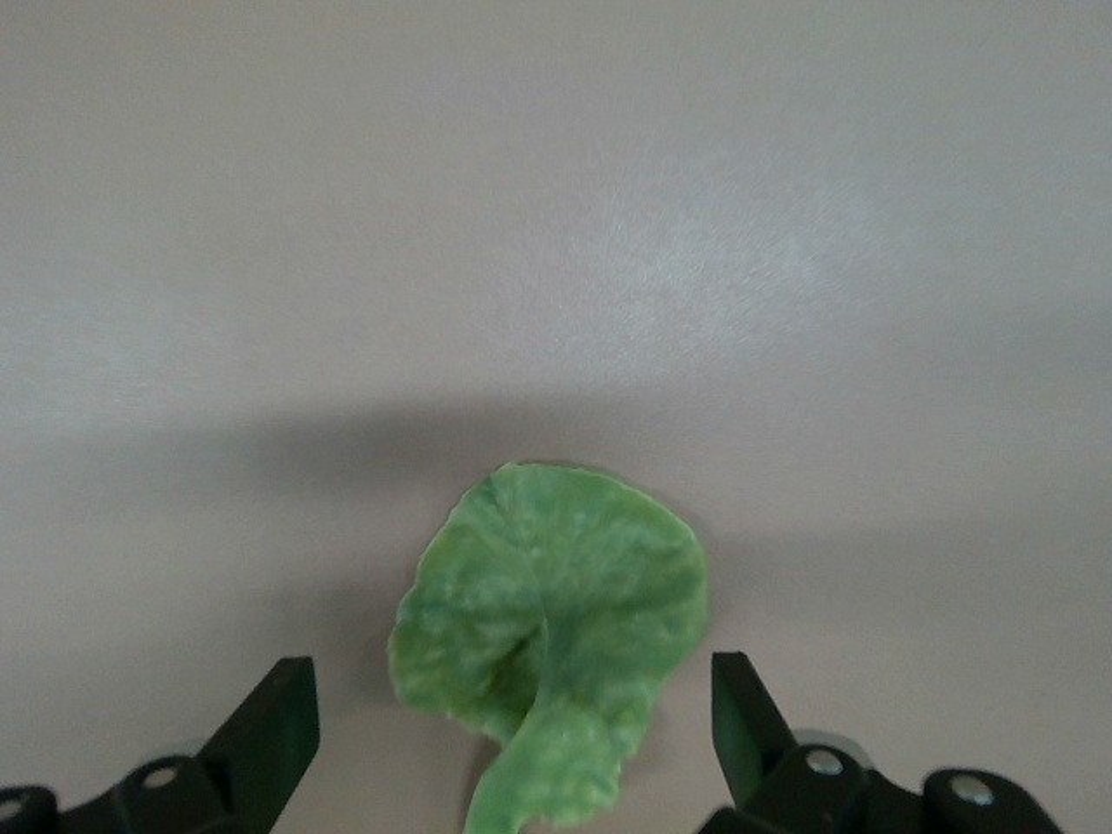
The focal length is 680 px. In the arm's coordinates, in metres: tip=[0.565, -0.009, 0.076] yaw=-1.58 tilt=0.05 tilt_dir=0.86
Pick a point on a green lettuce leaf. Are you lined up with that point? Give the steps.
Green lettuce leaf: at (549, 615)
Spot straight below the gripper: (534, 570)
Error right in the picture ≈ 0.005 m
Error up in the picture ≈ -0.016 m
Picture right, in the arm's axes = (cos(yaw), sin(yaw)) = (cos(-1.58), sin(-1.58)) = (-0.009, -1.000)
Picture up, in the arm's axes = (-sin(yaw), cos(yaw)) = (1.000, -0.009)
Move = error right × picture right + error up × picture up = 0.005 × (-0.009, -1.000) + (-0.016) × (1.000, -0.009) = (-0.016, -0.005) m
New position = tip + move = (0.565, -0.009) + (-0.016, -0.005) = (0.549, -0.014) m
Distance to move = √((-0.016)² + (-0.005)²) = 0.017 m
Lined up (within 0.02 m)? 0.017 < 0.02, so yes
